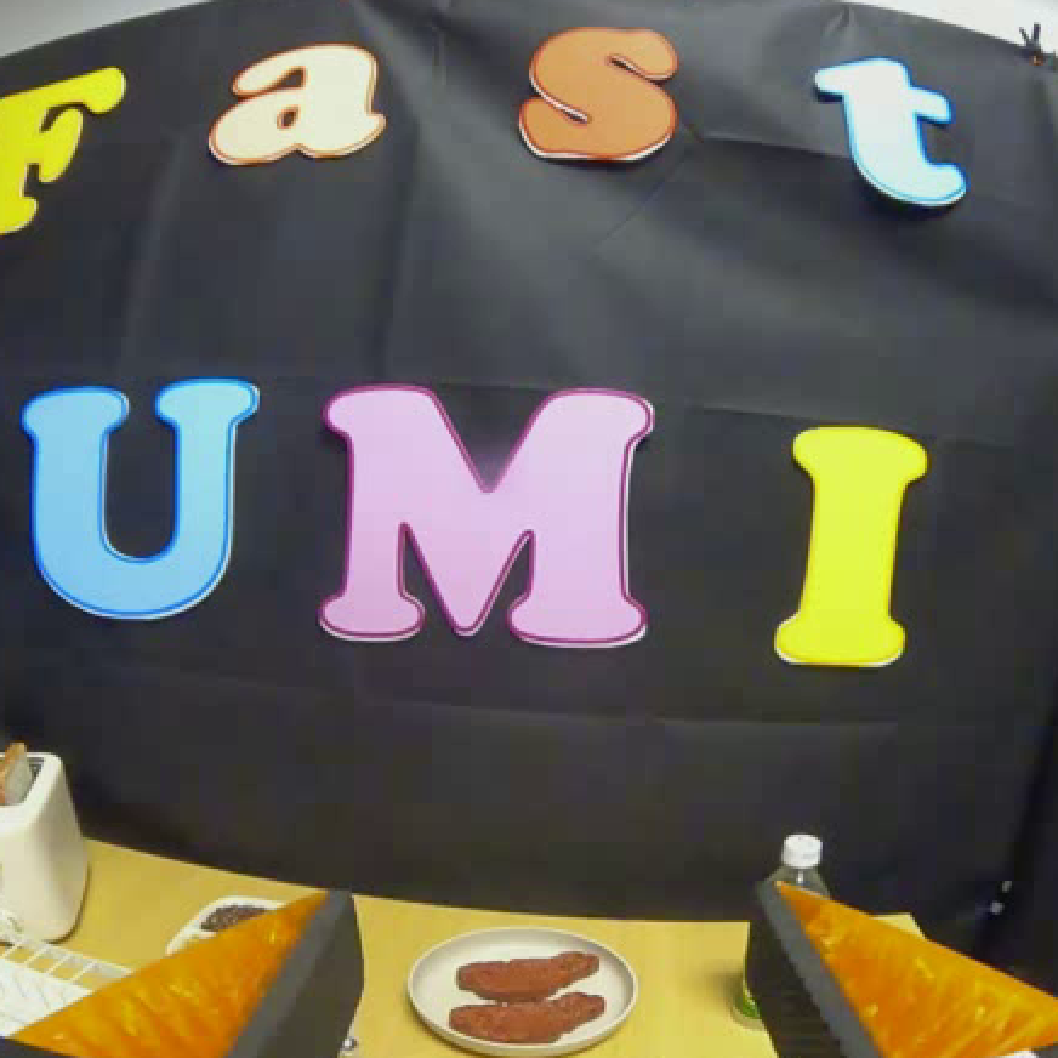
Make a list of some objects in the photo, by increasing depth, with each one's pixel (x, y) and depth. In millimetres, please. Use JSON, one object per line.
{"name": "brown meat piece", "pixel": [542, 1020], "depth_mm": 559}
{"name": "brown meat piece", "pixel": [532, 979], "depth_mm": 616}
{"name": "colorful letter", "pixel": [316, 100], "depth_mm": 740}
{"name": "colorful letter", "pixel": [598, 98], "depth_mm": 756}
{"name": "colorful letter", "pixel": [69, 430], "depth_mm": 768}
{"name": "colorful letter", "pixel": [884, 110], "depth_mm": 771}
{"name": "colorful letter", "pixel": [561, 496], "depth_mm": 797}
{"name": "colorful letter", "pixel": [860, 476], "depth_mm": 821}

